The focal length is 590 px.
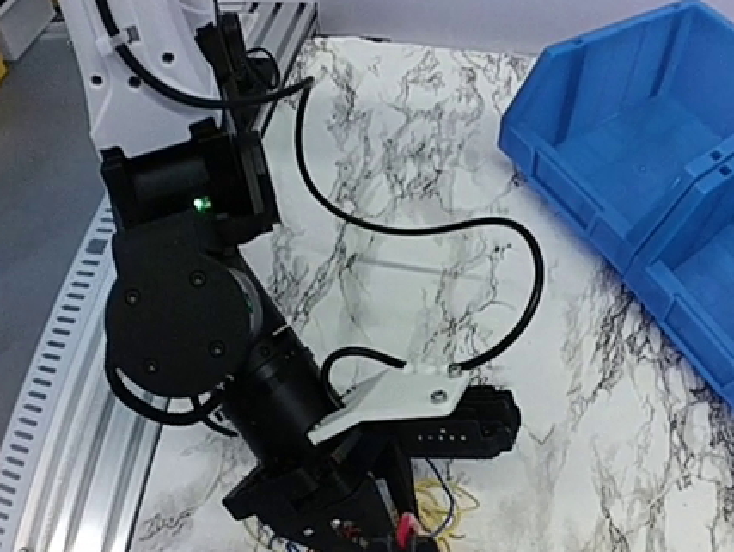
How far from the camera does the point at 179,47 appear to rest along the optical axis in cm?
23.3

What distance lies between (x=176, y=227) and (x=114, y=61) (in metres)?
0.08

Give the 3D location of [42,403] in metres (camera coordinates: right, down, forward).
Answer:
(-0.246, 0.096, 0.397)

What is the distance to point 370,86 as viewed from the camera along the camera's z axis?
1.832ft

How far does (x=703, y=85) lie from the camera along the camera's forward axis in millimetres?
488

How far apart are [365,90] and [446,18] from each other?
0.561ft

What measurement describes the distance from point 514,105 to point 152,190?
285 millimetres

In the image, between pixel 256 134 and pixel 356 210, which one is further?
pixel 356 210

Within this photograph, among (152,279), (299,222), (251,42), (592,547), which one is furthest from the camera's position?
(251,42)

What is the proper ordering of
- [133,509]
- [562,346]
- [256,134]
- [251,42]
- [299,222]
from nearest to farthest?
[256,134] < [133,509] < [562,346] < [299,222] < [251,42]

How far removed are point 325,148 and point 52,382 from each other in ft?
0.99

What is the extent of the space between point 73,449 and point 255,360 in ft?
0.68

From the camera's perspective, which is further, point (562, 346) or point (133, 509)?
point (562, 346)

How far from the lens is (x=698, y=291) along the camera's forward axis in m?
0.42

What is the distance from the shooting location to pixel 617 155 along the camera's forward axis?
1.609ft

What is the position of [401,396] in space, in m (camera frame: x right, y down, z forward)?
(0.016, 0.055, 0.267)

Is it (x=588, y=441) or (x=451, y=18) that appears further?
(x=451, y=18)

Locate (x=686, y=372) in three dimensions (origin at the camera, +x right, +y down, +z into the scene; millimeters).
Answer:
(232, 71, 385)

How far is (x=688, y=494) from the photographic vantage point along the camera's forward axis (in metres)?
0.34

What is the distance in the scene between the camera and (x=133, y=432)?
38.6cm

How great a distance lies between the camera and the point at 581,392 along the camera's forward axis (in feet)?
1.26

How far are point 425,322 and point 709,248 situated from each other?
24.8 cm

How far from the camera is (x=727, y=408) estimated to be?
1.206 ft
